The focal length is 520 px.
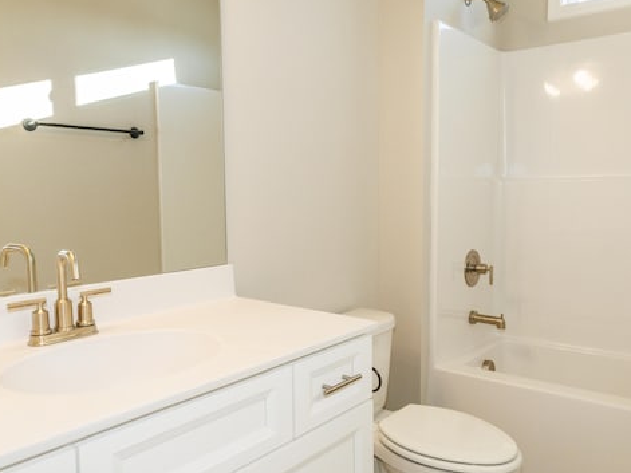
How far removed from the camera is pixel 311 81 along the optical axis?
6.29 feet

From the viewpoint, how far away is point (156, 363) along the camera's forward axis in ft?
4.03

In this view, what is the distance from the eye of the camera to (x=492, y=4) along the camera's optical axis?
236 cm

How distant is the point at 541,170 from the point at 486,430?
1469 mm

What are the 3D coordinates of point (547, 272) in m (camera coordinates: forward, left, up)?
(2.60, -1.17, -0.18)

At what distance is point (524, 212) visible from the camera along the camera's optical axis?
2.65 metres

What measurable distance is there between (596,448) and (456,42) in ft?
5.61

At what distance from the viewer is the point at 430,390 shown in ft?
7.37

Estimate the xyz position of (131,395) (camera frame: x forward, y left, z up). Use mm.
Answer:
(825, 289, -252)

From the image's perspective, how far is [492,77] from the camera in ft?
8.54

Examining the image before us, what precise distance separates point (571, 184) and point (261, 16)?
1701mm

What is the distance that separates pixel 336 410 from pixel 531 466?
4.20 feet

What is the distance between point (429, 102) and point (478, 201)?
611mm

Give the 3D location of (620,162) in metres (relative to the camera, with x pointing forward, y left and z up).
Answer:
(2.39, -1.42, 0.34)

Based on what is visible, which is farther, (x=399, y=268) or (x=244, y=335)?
(x=399, y=268)

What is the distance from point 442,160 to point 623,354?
4.15 ft

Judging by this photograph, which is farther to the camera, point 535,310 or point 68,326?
point 535,310

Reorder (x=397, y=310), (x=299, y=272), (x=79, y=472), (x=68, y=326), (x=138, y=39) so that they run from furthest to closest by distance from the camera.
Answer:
(x=397, y=310) > (x=299, y=272) > (x=138, y=39) > (x=68, y=326) > (x=79, y=472)

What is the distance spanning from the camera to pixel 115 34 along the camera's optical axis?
4.54 ft

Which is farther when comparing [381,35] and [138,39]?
[381,35]

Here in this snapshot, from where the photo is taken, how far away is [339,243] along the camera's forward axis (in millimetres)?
2106

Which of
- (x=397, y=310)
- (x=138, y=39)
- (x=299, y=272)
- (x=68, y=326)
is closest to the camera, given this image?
(x=68, y=326)

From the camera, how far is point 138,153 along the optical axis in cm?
146
